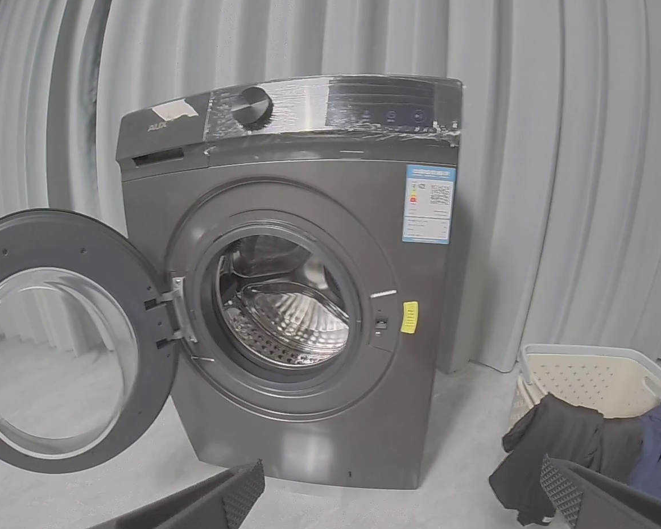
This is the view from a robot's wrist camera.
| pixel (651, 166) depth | 725 mm |
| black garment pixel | (551, 439) |
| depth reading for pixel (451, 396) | 932 mm |
